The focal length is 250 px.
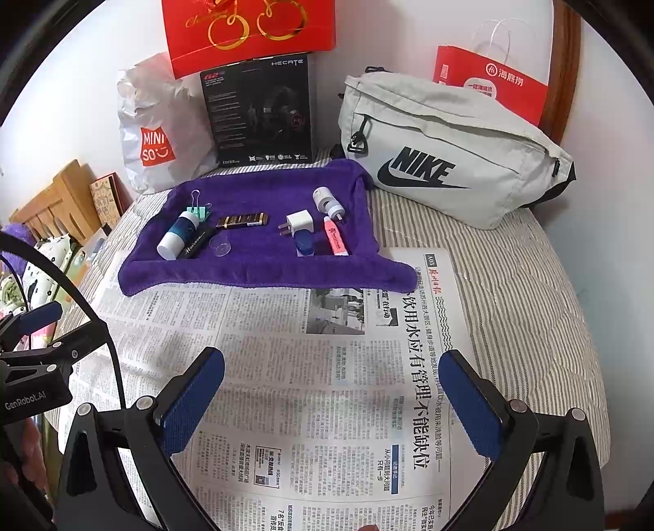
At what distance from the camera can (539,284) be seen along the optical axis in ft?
0.941

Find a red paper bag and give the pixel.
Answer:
(495, 82)

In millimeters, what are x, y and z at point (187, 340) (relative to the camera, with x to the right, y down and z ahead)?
(-165, 71, 246)

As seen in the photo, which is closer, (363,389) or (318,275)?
(363,389)

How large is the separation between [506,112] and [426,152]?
0.507 feet

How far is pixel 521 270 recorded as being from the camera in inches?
11.99

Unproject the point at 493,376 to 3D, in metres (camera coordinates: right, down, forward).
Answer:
(0.171, 0.104, 0.213)

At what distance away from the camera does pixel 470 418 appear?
0.070 m

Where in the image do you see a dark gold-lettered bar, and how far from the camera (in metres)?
[241, 220], 0.347 metres

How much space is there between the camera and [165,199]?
0.432 meters

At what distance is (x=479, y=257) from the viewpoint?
0.319m

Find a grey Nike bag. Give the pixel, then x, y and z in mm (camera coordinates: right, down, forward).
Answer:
[442,150], at (159, -184, 305)

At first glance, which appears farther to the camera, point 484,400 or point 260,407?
point 260,407

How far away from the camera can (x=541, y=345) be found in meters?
0.229

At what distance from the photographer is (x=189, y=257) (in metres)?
0.307

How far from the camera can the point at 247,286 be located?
0.290 meters

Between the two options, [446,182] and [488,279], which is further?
[446,182]

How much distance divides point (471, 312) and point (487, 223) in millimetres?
174

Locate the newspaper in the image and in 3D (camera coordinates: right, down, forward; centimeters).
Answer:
(327, 387), at (-0.5, 10.1, 21.6)

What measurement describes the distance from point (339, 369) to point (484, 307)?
7.54 inches

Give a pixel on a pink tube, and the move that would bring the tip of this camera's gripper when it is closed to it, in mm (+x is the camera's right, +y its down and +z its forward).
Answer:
(335, 241), offset (3, -82, 184)

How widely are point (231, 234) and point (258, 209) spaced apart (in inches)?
2.56

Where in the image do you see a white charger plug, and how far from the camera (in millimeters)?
(299, 222), 317 millimeters
